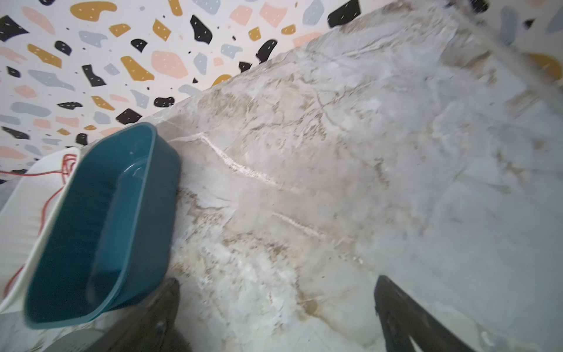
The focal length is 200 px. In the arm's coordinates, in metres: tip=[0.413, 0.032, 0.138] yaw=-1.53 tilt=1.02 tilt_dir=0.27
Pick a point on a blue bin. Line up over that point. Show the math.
Blue bin: pixel (102, 265)
Going straight down, the gripper lands at: (317, 289)
Error right in the picture ≈ -0.313 m
Error up in the picture ≈ 0.031 m
Picture right, in the arm's axes = (cos(yaw), sin(yaw)) = (cos(-1.53), sin(-1.53)) = (0.041, -0.999)
Picture up, in the arm's axes = (-sin(yaw), cos(yaw)) = (0.999, 0.041)
Move = error right · picture right + error up · picture up = -0.313 · (0.041, -0.999) + 0.031 · (0.999, 0.041) = (0.018, 0.314) m
Goal = tip + move = (0.413, 0.032) + (0.018, 0.314) = (0.431, 0.346) m
Distance to move = √(0.018² + 0.314²) = 0.315 m
Already lined up (within 0.02 m)? 0.315 ≥ 0.02, so no
